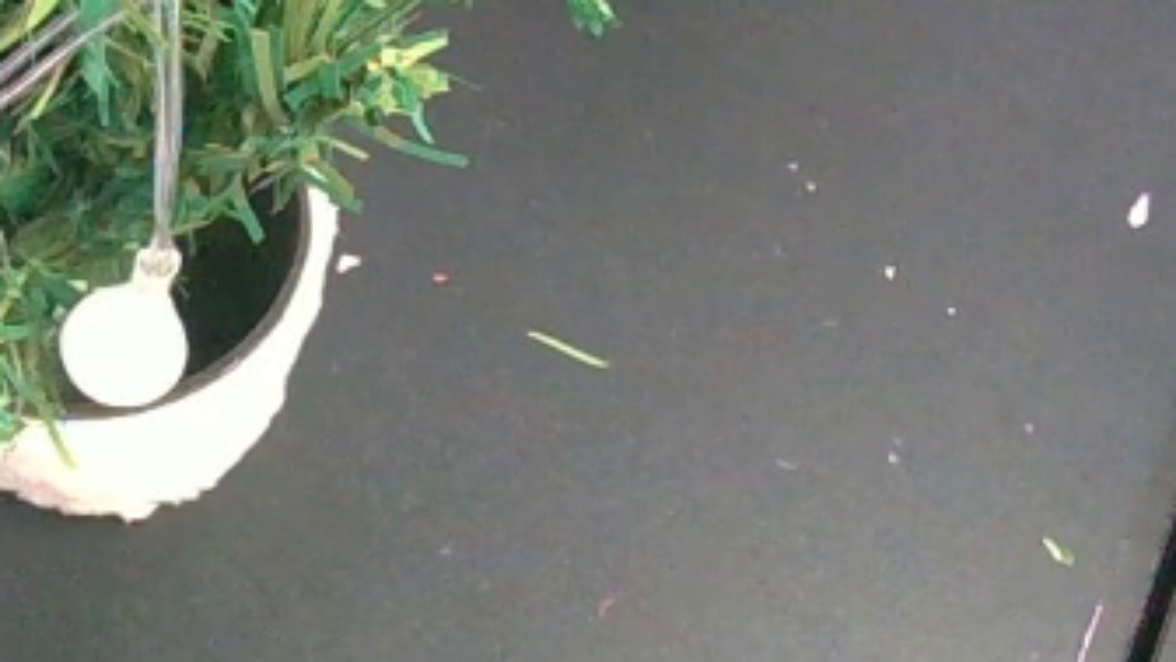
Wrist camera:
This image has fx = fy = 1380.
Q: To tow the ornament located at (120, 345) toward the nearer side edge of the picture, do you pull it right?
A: no
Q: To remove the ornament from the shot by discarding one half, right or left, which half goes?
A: left
